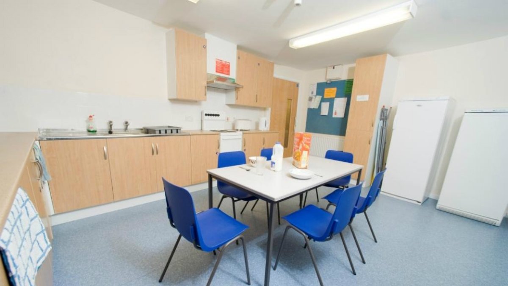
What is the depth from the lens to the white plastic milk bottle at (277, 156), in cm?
173.7
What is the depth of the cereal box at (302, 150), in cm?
187.6
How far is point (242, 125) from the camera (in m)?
3.711
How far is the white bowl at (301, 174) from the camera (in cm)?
163.4
